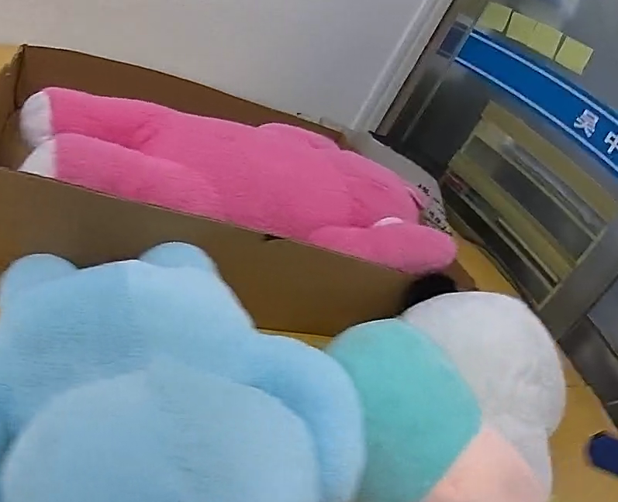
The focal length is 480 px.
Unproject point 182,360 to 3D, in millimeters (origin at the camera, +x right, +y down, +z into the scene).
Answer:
(-45, 39, 162)

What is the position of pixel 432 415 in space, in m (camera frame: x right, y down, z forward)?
(0.059, 0.071, 0.205)

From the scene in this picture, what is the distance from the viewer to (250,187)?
0.331 meters

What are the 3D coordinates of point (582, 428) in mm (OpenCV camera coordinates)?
(434, 231, 612)

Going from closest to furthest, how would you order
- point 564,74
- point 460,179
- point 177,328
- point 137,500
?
point 137,500
point 177,328
point 564,74
point 460,179

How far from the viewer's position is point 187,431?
0.130 meters

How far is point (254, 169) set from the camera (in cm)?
34.2

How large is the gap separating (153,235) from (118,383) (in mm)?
130

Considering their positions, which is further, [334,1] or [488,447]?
[334,1]

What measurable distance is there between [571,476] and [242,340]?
19.55 inches

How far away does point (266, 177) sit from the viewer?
13.56 inches

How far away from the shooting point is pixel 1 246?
0.713 feet

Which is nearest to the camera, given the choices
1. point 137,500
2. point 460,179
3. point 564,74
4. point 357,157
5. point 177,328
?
point 137,500

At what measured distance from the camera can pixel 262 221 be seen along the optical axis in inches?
13.08

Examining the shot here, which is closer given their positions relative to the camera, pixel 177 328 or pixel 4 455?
pixel 4 455

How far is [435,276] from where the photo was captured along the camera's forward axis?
38.3 cm

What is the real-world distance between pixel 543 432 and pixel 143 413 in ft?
0.881

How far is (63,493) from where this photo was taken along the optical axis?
0.345 ft

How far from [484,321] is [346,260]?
10.5 centimetres

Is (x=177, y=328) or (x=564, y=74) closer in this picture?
(x=177, y=328)

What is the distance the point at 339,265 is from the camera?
33.4 cm

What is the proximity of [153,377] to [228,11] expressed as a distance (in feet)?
3.086

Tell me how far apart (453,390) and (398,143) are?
1141mm
